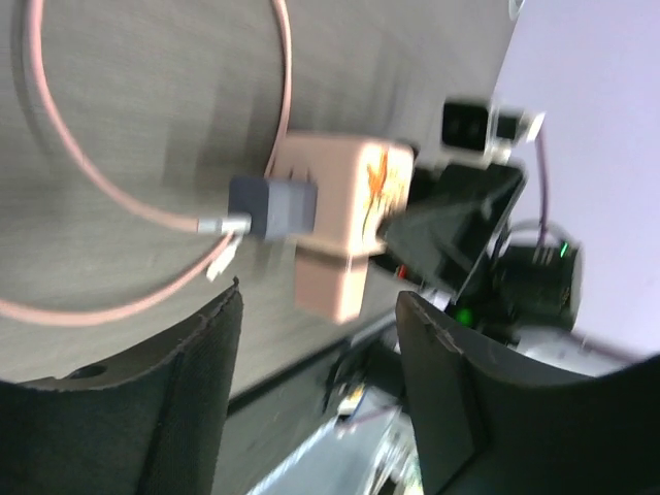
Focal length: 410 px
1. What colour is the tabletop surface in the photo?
The tabletop is grey.
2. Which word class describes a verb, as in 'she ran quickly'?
Adverb
3. Tell me: the small grey plug near [277, 203] or the spot at pixel [416, 304], which is nearer the camera? Tell me briefly.
The spot at pixel [416, 304] is nearer the lens.
4. I'd like the distance from the camera to the spot at pixel [499, 459]. Tell me briefly.
Its depth is about 0.068 metres.
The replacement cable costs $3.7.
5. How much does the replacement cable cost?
The replacement cable costs $3.7.
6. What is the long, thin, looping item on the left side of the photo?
A cable
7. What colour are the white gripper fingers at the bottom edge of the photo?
Black
8. Looking at this photo, is the spot at pixel [97, 60] or the spot at pixel [444, 250] farther from where the picture was taken? Tell me briefly.
The spot at pixel [444, 250], it's more distant.
